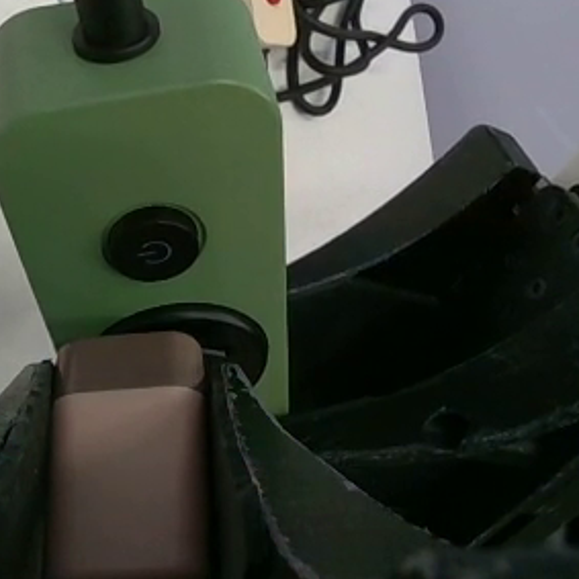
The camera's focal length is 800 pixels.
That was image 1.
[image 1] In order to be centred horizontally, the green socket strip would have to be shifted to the right.
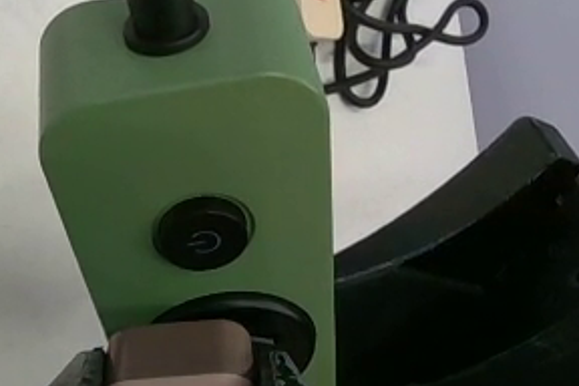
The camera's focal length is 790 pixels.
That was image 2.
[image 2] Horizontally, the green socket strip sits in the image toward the left.
